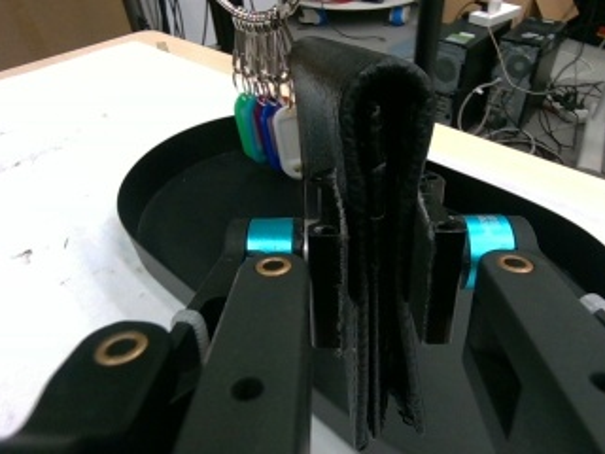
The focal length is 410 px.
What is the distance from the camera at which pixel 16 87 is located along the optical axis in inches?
17.76

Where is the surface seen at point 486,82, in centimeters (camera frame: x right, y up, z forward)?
(69.0, 54.2, 147.9)

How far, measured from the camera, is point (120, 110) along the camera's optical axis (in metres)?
0.396

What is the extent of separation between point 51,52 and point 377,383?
190.4 centimetres

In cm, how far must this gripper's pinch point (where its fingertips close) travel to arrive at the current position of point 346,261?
2.7

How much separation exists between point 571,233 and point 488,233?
0.155 metres

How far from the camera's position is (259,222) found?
98 mm

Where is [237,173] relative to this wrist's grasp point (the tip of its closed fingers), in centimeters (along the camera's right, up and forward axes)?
(-6.5, 4.8, 19.4)

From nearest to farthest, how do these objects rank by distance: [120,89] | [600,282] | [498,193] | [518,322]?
[518,322] < [600,282] < [498,193] < [120,89]

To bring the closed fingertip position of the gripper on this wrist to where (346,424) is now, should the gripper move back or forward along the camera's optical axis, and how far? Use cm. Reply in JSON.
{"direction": "forward", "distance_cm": 3.5}

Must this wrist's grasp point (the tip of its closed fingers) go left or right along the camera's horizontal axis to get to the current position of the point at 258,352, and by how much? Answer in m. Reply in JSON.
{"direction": "left", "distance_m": 0.025}

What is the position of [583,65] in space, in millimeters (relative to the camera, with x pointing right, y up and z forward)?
(1375, 793, 1889)

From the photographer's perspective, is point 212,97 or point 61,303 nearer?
point 61,303

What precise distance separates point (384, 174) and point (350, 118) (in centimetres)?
1.4

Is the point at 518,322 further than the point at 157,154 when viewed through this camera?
No

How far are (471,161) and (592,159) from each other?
1215mm

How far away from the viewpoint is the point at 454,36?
1368 millimetres

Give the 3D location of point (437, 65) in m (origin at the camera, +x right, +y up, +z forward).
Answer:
(0.472, 0.564, 1.393)

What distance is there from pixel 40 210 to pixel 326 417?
24.1 centimetres

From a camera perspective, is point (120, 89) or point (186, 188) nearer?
point (186, 188)

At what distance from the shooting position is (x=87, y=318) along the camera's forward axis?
21.9 cm

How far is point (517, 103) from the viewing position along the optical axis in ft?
4.663

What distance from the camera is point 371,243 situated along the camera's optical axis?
0.298 ft

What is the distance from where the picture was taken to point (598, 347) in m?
0.054

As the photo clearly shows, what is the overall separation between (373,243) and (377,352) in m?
0.029

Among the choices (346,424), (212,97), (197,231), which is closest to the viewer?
(346,424)

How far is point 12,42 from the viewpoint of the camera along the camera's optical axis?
151.4 cm
